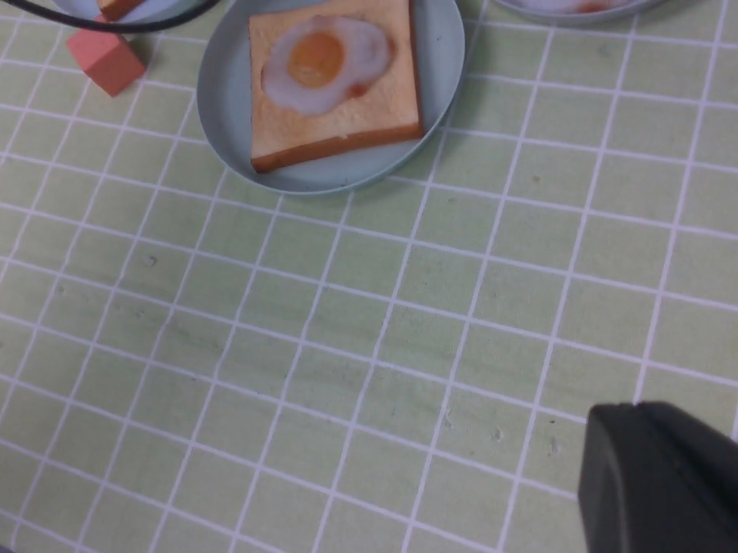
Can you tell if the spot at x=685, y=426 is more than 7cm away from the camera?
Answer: yes
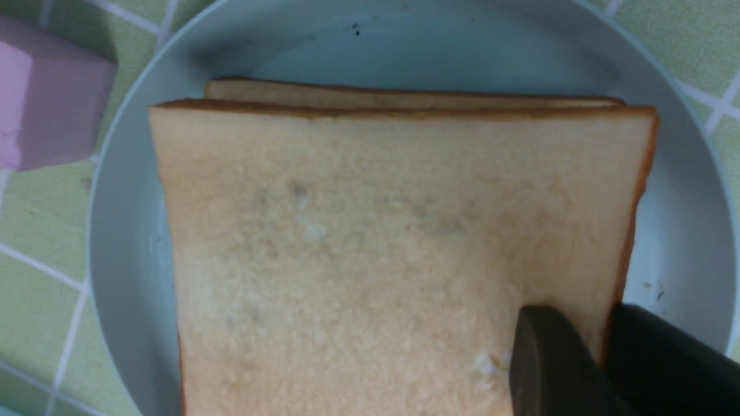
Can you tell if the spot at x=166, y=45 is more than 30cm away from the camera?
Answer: no
